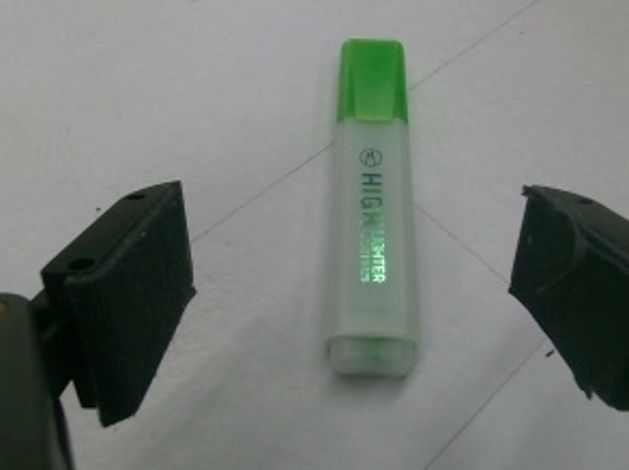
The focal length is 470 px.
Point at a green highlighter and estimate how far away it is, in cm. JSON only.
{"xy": [372, 226], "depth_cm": 13.4}
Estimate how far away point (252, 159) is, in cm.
16.2
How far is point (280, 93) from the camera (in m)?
0.18
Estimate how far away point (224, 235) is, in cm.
14.9
